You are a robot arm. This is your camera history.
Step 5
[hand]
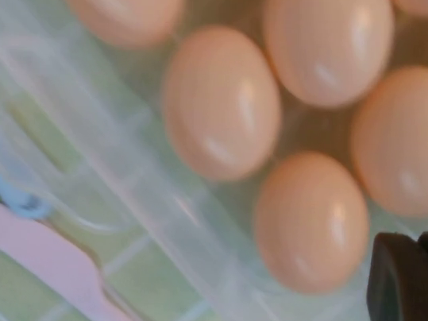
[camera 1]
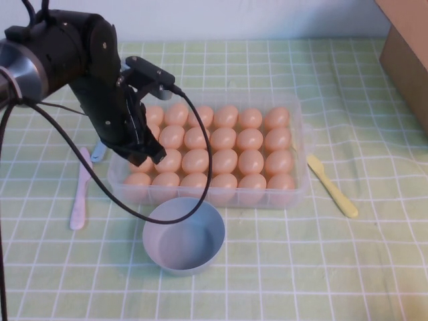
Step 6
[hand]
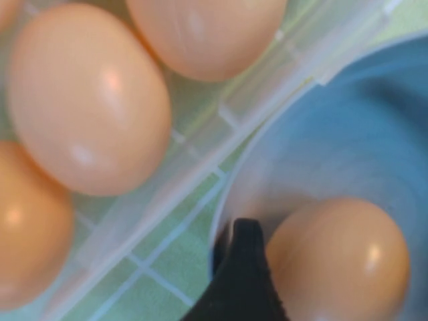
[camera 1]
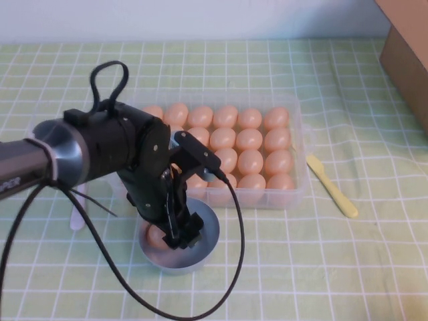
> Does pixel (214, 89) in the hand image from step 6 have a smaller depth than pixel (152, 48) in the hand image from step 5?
yes
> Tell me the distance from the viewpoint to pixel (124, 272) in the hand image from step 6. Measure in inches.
6.7 inches
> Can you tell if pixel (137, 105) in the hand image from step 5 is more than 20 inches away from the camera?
no
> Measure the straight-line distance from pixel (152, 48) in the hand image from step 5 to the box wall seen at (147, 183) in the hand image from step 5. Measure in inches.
2.4 inches
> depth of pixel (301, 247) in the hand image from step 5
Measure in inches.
6.7 inches
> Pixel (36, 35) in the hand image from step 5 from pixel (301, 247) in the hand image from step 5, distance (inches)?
5.7 inches
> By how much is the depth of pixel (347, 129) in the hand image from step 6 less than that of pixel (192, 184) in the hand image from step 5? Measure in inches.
2.8 inches
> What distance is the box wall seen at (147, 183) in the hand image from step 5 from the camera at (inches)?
8.8 inches
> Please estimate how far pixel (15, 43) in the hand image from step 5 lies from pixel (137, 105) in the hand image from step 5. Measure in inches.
2.3 inches
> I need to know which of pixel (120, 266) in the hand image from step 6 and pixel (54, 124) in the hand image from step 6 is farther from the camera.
pixel (120, 266) in the hand image from step 6
